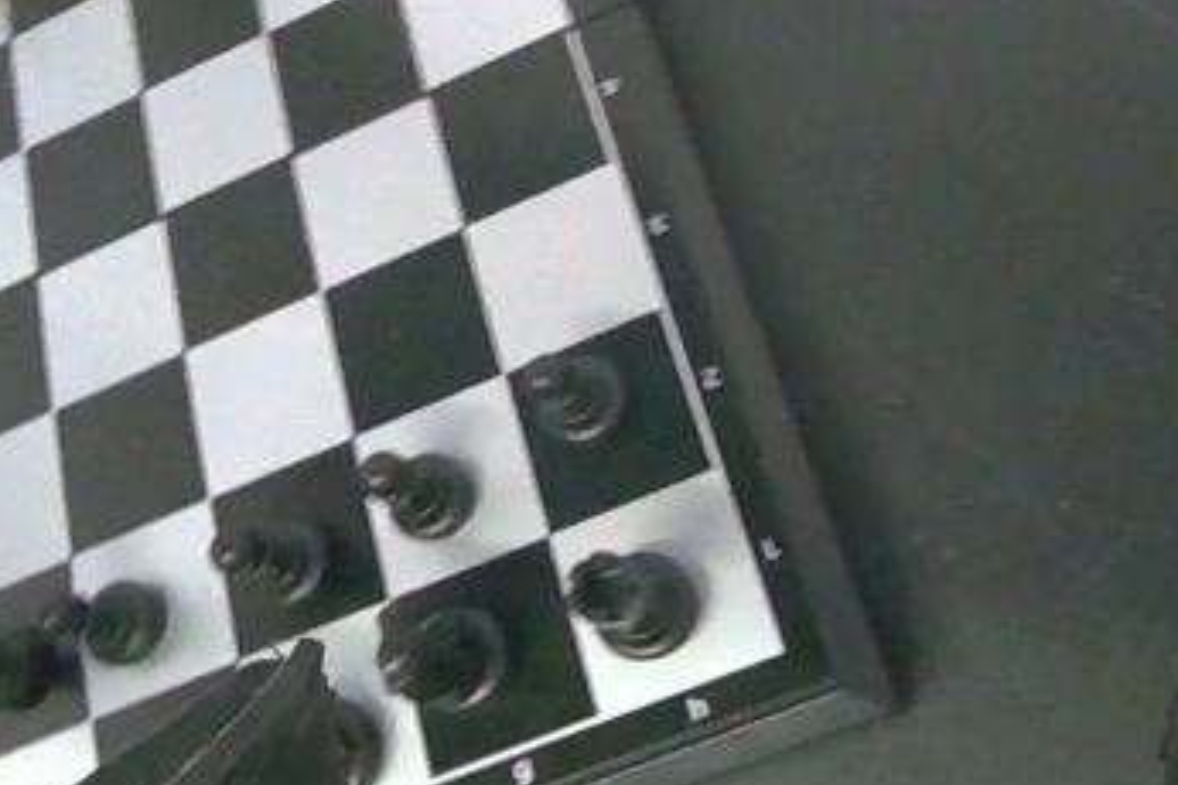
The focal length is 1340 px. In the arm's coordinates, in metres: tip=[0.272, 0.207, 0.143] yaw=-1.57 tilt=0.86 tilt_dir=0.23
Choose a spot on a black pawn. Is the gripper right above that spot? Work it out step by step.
Black pawn: at (633, 595)
Going straight down, the gripper lands at: (957, 765)
Offset right in the image ≈ -0.047 m
Offset up in the image ≈ 0.025 m
Image right, in the arm's axes = (cos(yaw), sin(yaw)) = (cos(-1.57), sin(-1.57)) = (0.001, -1.000)
Image up, in the arm's axes = (-sin(yaw), cos(yaw)) = (1.000, 0.001)
Move = offset right · image right + offset up · image up = -0.047 · (0.001, -1.000) + 0.025 · (1.000, 0.001) = (0.025, 0.047) m
New position = tip + move = (0.272, 0.207) + (0.025, 0.047) = (0.297, 0.254) m
Length of the move = √(0.025² + 0.047²) = 0.053 m
Lined up (within 0.02 m)? 0.053 ≥ 0.02, so no
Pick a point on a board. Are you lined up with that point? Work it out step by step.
Board: at (49, 305)
Going straight down, the gripper lands at: (957, 765)
Offset right in the image ≈ -0.182 m
Offset up in the image ≈ 0.090 m
Image right, in the arm's axes = (cos(yaw), sin(yaw)) = (cos(-1.57), sin(-1.57)) = (0.001, -1.000)
Image up, in the arm's axes = (-sin(yaw), cos(yaw)) = (1.000, 0.001)
Move = offset right · image right + offset up · image up = -0.182 · (0.001, -1.000) + 0.090 · (1.000, 0.001) = (0.090, 0.182) m
New position = tip + move = (0.272, 0.207) + (0.090, 0.182) = (0.362, 0.389) m
Length of the move = √(0.090² + 0.182²) = 0.203 m
Lined up (within 0.02 m)? 0.203 ≥ 0.02, so no
